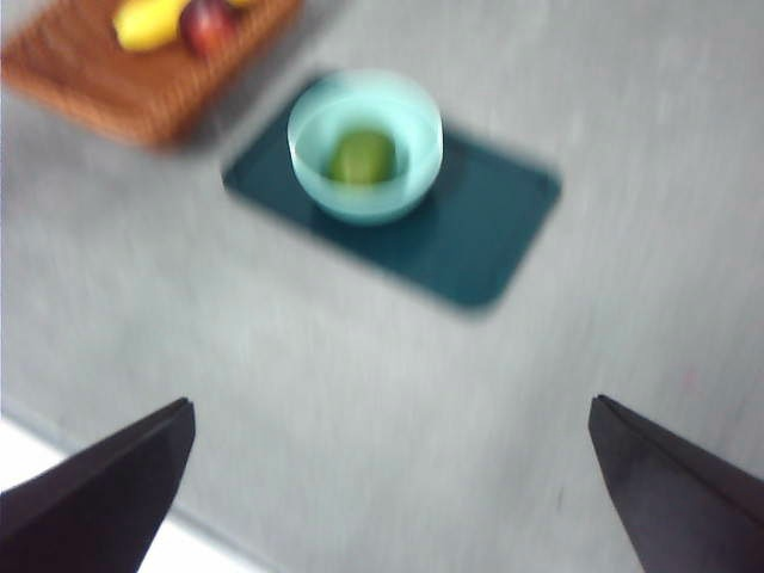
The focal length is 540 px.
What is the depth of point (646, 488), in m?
0.10
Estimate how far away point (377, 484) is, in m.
0.37
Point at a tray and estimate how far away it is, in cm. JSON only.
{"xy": [462, 244], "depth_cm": 44.1}
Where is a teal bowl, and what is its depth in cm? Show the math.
Pixel: (343, 102)
Endpoints: (289, 148), (442, 148)
Size in pixels = 442 - 289 = 153 px
Actual size: about 11.7 cm
Depth = focal length * actual size / size in pixels = 540 * 11.7 / 153 = 41.3 cm
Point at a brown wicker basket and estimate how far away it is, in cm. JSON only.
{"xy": [139, 98], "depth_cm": 50.9}
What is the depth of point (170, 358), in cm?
40.7
